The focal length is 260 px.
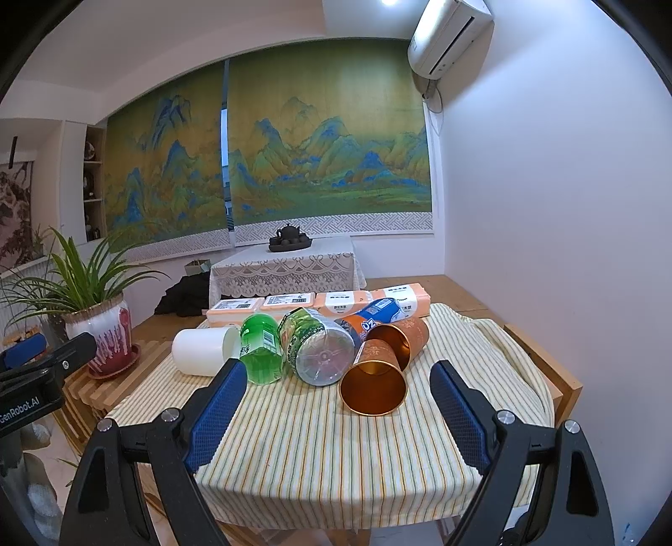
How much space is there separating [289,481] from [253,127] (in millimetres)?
2069

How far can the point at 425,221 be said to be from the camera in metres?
1.816

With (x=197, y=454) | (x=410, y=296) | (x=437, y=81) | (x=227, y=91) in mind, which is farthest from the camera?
(x=227, y=91)

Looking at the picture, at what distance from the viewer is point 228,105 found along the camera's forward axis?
1.513 meters

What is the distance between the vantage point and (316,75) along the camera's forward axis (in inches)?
57.15

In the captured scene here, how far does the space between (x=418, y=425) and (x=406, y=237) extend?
5.762 feet

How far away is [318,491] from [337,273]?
104.3 centimetres

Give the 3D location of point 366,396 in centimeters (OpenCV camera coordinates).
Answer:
(3.5, 12.4, 28.6)

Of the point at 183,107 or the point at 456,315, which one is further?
the point at 183,107

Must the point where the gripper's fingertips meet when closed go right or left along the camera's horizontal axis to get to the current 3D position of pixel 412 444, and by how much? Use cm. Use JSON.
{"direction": "right", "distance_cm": 7.6}

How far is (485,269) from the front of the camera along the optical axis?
4.183 ft

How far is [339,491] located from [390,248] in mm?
1827

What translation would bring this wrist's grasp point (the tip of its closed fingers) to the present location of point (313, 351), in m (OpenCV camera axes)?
(-0.030, 0.037, 0.180)

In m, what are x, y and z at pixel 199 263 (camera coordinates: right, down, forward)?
(-1.069, -0.216, 1.806)

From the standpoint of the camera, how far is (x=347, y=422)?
0.874 feet

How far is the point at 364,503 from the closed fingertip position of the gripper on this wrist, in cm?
15.8

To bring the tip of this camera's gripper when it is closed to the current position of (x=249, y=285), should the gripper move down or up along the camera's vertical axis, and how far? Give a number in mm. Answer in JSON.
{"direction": "up", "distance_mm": 63}

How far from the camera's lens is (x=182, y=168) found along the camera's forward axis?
1661 millimetres

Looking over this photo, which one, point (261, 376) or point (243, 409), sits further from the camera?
point (261, 376)

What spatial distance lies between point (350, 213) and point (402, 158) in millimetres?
571

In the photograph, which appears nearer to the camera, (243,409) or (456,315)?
(243,409)

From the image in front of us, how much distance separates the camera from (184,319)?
141.9 centimetres

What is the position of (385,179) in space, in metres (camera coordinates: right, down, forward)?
(0.355, -0.810, 1.725)

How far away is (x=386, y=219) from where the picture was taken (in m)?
1.822

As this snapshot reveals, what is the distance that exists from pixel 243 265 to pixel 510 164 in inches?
53.44

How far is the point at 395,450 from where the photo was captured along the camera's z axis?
0.722ft

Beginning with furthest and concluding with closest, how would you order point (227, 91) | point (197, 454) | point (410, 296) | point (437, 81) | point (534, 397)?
point (227, 91) > point (437, 81) > point (410, 296) > point (534, 397) > point (197, 454)
